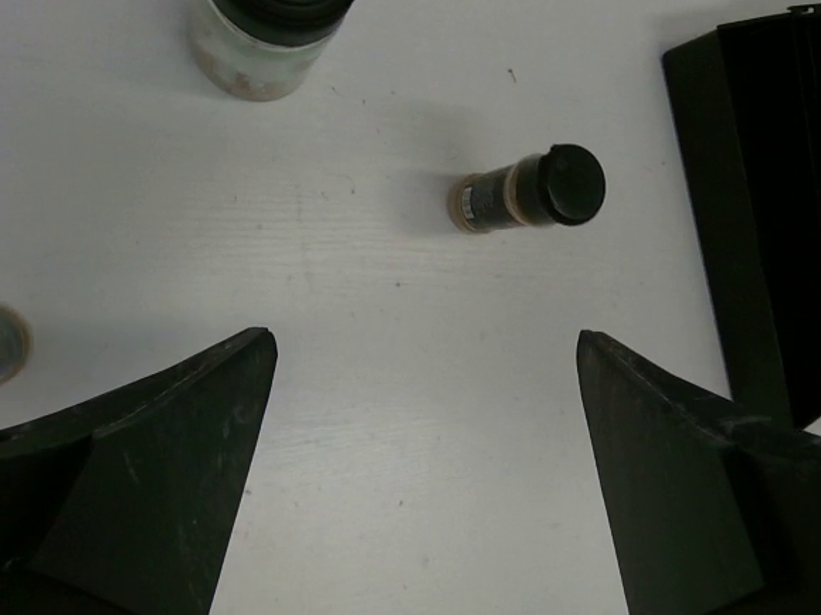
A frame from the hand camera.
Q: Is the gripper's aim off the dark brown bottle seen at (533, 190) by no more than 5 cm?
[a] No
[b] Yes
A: [a] No
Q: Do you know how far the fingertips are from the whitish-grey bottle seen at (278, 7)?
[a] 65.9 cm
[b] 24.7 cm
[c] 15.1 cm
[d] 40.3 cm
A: [c] 15.1 cm
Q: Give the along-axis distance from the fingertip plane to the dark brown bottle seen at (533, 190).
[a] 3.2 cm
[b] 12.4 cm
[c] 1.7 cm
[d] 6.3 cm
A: [b] 12.4 cm
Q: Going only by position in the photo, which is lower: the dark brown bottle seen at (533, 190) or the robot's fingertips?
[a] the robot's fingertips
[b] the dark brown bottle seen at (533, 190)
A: [a] the robot's fingertips
